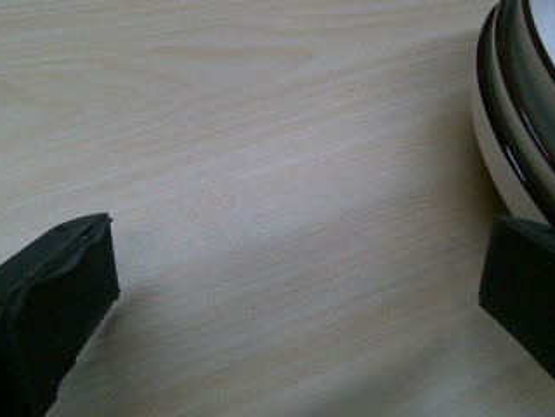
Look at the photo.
The distance from the camera to the spot at (430, 193) is 13.3 cm.
The distance from the camera to the spot at (245, 351) is 9.9 cm.
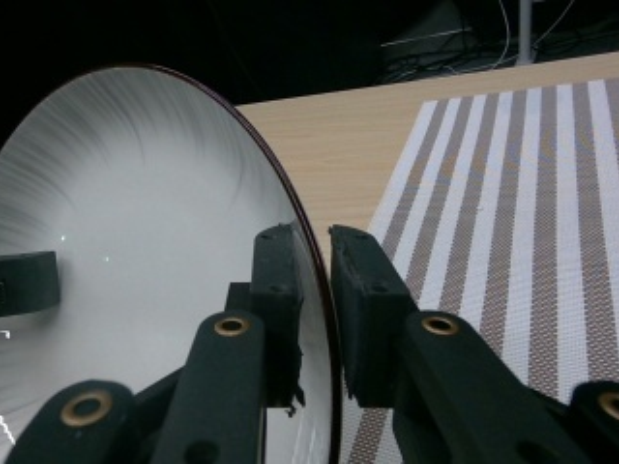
The distance from the camera to the spot at (209, 368) is 5.9 cm.
The distance from the camera to the spot at (509, 343) is 21.7 cm.
